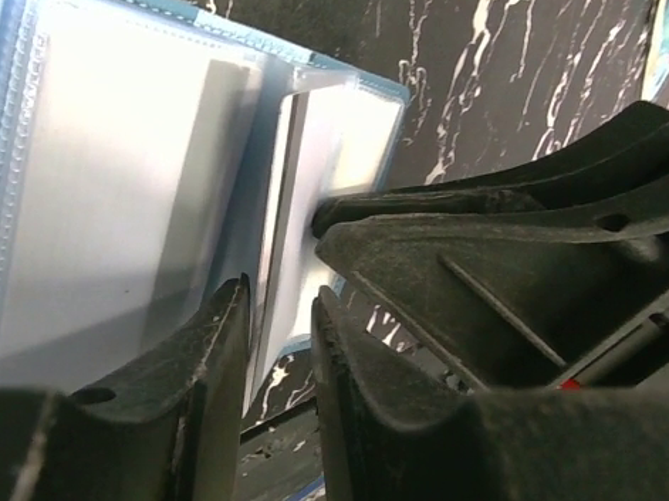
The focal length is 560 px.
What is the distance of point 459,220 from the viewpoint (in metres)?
0.17

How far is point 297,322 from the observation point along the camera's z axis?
7.68 inches

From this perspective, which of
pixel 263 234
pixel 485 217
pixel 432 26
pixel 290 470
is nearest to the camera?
pixel 263 234

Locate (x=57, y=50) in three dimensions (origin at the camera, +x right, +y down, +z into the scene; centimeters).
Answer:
(-4.8, -3.5, 9.1)

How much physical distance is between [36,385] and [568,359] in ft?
0.47

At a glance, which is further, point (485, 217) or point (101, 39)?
point (485, 217)

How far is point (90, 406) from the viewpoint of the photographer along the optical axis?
69mm

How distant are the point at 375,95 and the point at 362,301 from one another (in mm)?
102

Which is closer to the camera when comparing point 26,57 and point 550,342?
point 26,57

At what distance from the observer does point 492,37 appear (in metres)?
0.23

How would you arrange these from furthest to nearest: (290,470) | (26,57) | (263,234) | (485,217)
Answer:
(290,470)
(485,217)
(263,234)
(26,57)

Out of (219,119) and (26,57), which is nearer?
(26,57)

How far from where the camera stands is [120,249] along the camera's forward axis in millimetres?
121

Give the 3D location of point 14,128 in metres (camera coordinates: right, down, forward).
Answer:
(-0.056, -0.021, 0.092)

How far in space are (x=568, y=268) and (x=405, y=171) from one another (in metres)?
0.08

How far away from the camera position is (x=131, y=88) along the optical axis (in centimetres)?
10.5

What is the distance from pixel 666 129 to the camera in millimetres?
182

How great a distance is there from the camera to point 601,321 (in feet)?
0.55

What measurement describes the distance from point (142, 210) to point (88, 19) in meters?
0.04

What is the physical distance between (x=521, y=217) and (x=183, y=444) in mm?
126

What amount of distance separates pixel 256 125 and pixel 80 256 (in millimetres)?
53

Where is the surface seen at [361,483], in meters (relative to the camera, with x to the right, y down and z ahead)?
(0.003, 0.025, 0.062)

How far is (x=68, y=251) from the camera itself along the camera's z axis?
0.366 ft
